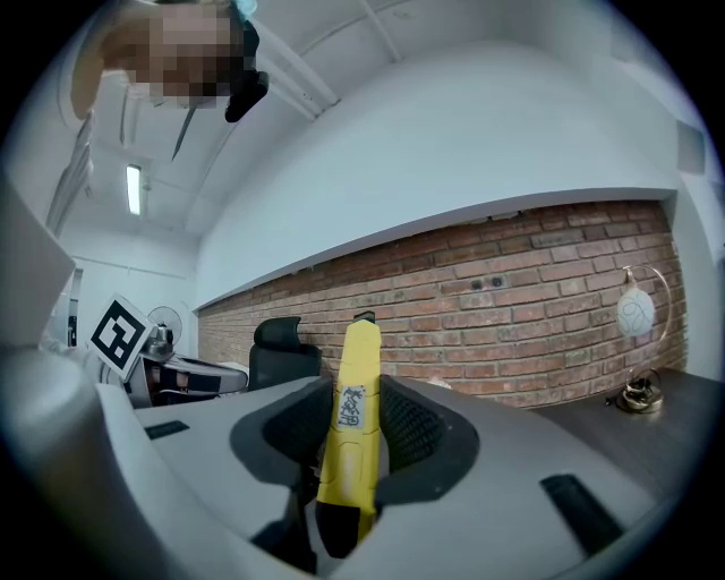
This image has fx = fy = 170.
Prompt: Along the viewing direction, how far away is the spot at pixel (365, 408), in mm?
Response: The camera is 95 millimeters from the spot at pixel (365, 408).

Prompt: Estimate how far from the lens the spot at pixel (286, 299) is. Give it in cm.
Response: Depth: 103.2 centimeters.

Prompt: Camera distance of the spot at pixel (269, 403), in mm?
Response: Depth: 64 millimeters.

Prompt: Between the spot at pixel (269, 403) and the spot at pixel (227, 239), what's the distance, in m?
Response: Around 2.127 meters.

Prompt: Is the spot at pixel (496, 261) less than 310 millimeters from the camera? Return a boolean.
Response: false

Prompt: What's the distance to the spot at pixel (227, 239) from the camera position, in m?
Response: Around 1.545 meters.

